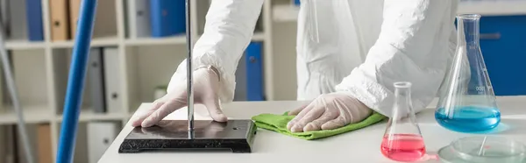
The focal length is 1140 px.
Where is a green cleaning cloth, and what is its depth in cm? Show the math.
Location: (309, 135)
Edge pixels: (255, 123), (381, 119)
Size in the image = √((381 - 255)² + (123 - 119)²) = 126 px
Real size ≈ 19.8 cm
Depth = focal length × real size / size in the image = 1140 × 19.8 / 126 = 179.1 cm
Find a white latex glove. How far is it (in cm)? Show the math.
Location: (180, 99)
Edge pixels: (131, 121), (218, 86)
Size in the image = √((218 - 131)² + (121 - 86)²) = 94 px
Real size ≈ 15.1 cm
Depth = focal length × real size / size in the image = 1140 × 15.1 / 94 = 183.1 cm
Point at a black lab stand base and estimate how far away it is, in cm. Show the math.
Location: (185, 143)
Edge pixels: (122, 143), (255, 132)
Size in the image = √((255 - 122)² + (143 - 132)²) = 133 px
Real size ≈ 19.6 cm
Depth = focal length × real size / size in the image = 1140 × 19.6 / 133 = 168.0 cm
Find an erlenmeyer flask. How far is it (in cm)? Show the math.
Location: (467, 85)
Edge pixels: (467, 131), (468, 14)
Size in the image = √((468 - 467)² + (131 - 14)²) = 117 px
Real size ≈ 18.0 cm
Depth = focal length × real size / size in the image = 1140 × 18.0 / 117 = 175.4 cm
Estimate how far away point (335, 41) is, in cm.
217.8
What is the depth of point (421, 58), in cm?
183.7
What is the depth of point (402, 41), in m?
1.809
